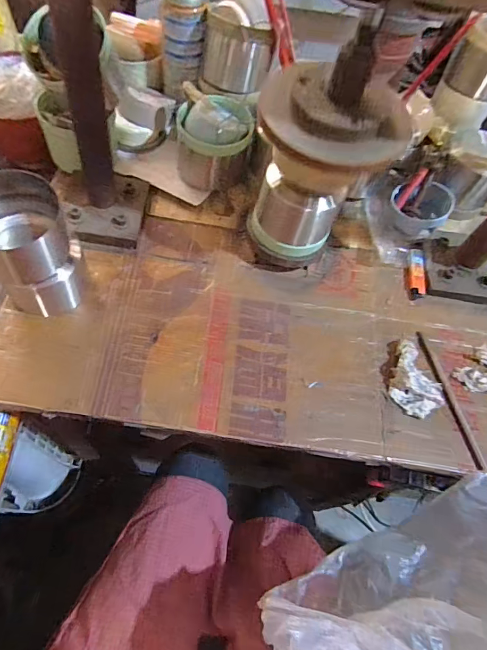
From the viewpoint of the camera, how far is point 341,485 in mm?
1038

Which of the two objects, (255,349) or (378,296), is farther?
(378,296)

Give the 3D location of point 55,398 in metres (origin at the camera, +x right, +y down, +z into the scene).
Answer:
(-0.222, 0.087, 0.455)

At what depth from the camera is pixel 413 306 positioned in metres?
0.602

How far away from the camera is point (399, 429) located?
51.4 cm

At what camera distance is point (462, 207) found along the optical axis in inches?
27.46

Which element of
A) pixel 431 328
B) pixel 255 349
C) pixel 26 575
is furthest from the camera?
pixel 26 575

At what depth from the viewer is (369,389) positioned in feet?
1.751

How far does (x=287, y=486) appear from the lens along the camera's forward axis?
3.431 ft

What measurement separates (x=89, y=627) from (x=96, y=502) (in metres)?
0.603

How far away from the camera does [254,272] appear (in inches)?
23.04

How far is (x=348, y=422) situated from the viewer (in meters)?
0.508

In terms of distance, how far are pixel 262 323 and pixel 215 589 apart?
381 mm

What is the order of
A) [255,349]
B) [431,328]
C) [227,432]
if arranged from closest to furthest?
[227,432]
[255,349]
[431,328]

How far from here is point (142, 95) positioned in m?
0.635

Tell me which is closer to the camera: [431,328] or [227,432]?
[227,432]

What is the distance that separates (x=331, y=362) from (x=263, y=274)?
0.500 ft

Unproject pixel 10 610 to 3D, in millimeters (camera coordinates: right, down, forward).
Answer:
(-523, 641, 821)

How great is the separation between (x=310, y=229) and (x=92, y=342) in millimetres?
318

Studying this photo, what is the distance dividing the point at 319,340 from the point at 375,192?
0.907 feet

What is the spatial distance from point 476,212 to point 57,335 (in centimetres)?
64.9

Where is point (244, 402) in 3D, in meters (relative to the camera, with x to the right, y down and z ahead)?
(0.000, 0.095, 0.496)

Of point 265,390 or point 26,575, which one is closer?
point 265,390
